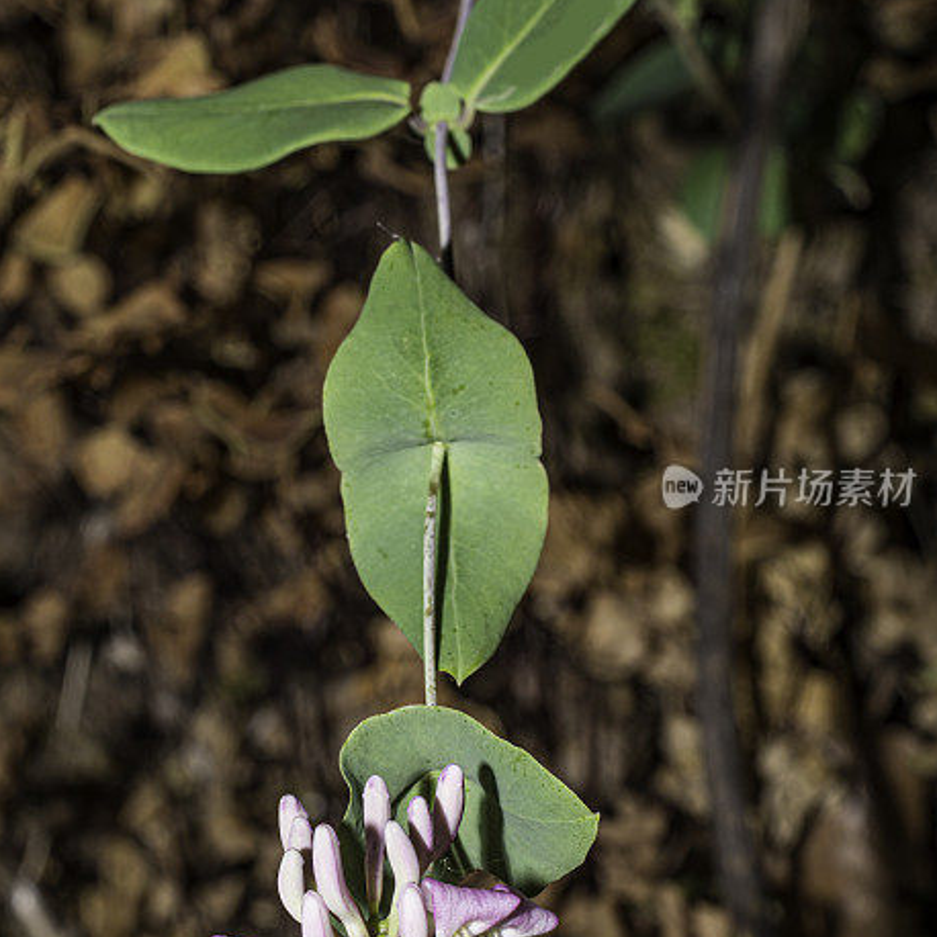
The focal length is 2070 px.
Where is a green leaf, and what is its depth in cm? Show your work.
Location: (397, 434)
Endpoints: (406, 242), (471, 672)
Size in pixels = √((471 − 406)² + (672 − 242)²) = 435 px
Physical size ≈ 5.2 cm
Distance from the camera = focal length × physical size / size in pixels = 2070 × 5.2 / 435 = 24.7 cm
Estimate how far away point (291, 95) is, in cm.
26.7
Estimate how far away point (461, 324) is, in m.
0.238
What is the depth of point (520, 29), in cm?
26.0
